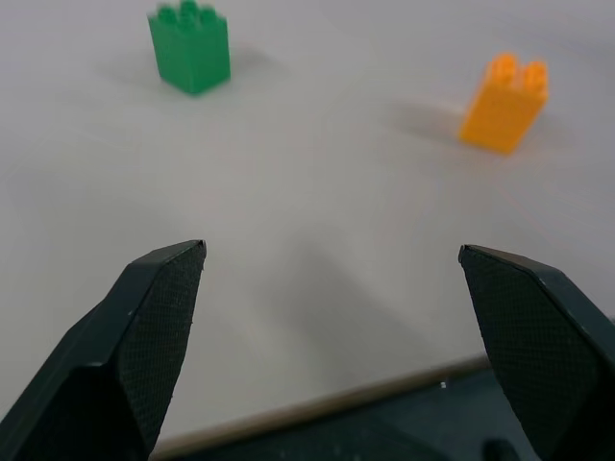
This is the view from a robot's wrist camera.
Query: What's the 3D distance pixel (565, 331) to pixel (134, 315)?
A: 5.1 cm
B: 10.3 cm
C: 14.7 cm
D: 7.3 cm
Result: D
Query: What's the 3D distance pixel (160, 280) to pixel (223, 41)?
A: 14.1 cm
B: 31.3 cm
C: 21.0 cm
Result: C
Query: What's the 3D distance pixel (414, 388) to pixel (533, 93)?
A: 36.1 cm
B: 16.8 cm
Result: B
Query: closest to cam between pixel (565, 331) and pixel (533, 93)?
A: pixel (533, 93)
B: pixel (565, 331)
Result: B
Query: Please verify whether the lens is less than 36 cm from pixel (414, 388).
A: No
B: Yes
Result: B
